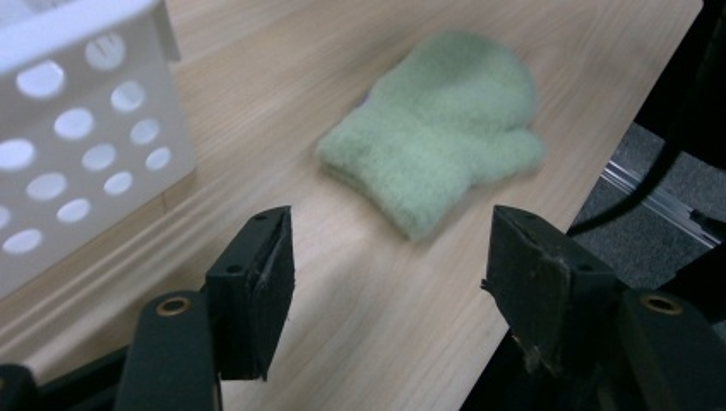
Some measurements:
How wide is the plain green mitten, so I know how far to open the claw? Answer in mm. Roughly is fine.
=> 72 mm
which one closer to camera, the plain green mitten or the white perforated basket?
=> the white perforated basket
